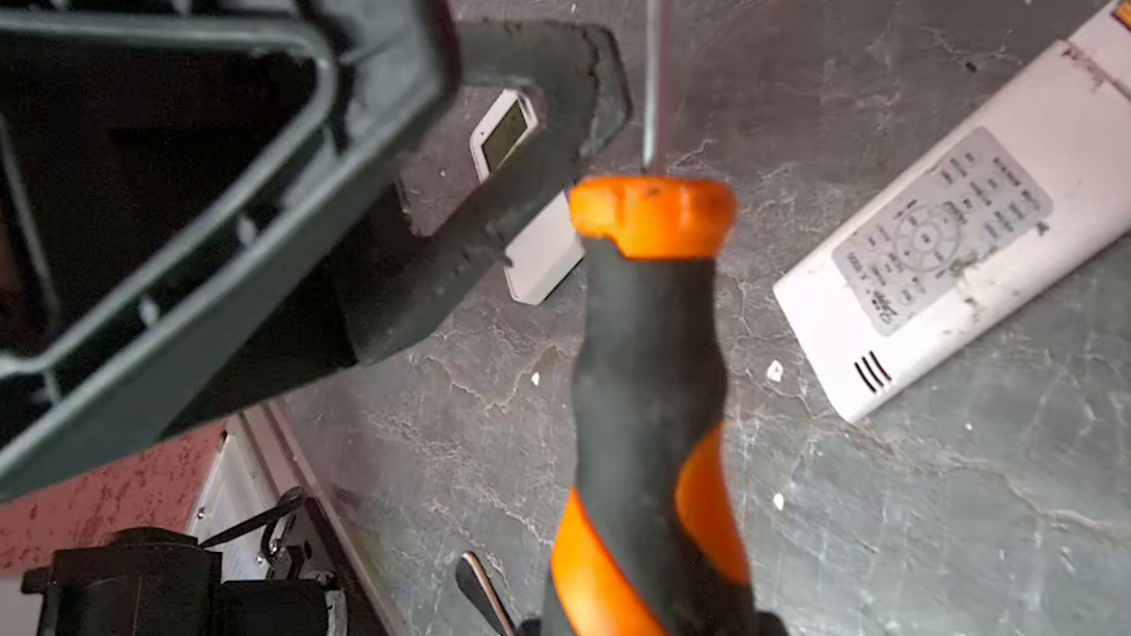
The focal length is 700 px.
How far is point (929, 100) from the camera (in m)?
0.25
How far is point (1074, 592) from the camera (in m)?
0.18
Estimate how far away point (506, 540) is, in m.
0.35
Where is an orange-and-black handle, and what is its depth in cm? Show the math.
Position in the image: (650, 621)
Edge pixels: (556, 538), (740, 538)
Size in pixels = 740 - 556 = 184 px
True size ≈ 2.0 cm
Depth = focal length * true size / size in pixels = 700 * 2.0 / 184 = 7.6 cm
